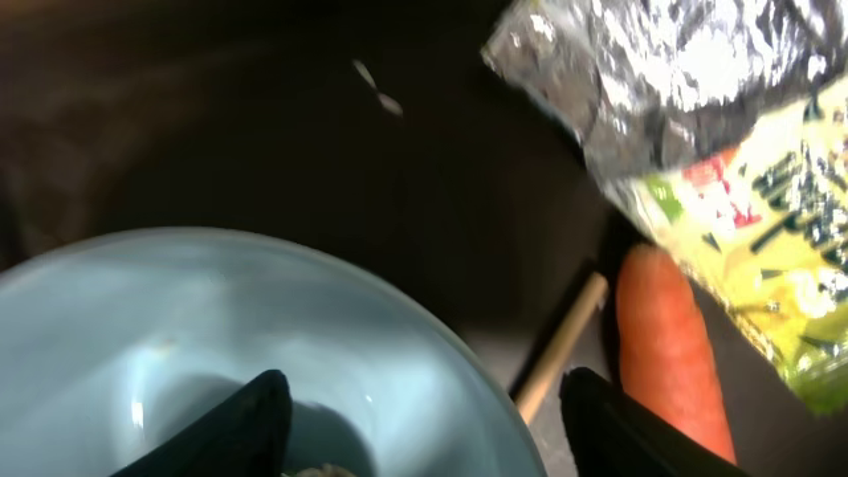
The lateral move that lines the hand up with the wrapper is 2.6 inches right.
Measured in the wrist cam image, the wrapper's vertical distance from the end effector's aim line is 2.0 inches up.
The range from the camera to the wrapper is 3.6 inches.
